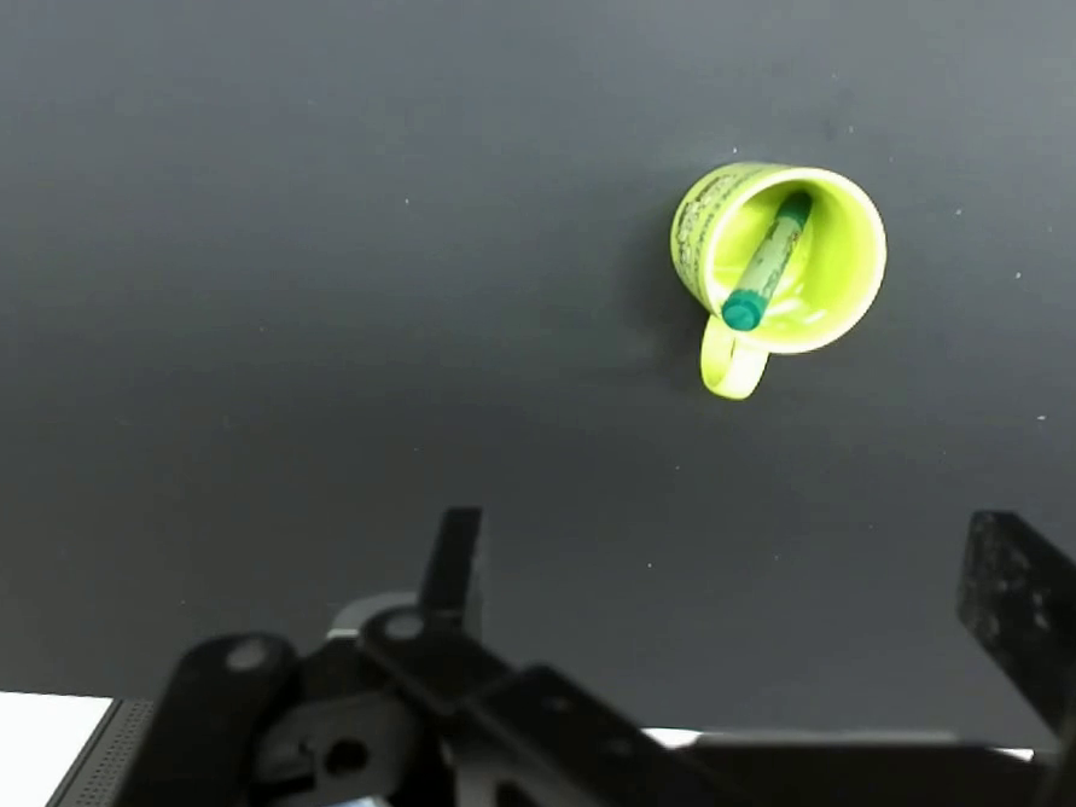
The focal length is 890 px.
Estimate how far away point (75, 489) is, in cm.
52.6
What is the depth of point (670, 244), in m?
0.504
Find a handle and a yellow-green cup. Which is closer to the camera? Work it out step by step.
Handle: pixel (733, 382), depth ≈ 45.5 cm
Yellow-green cup: pixel (722, 221), depth ≈ 40.8 cm
Compare the depths: 40.8 < 45.5
Closer: yellow-green cup
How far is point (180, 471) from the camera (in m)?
0.527
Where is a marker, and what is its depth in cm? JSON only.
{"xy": [744, 306], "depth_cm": 40.6}
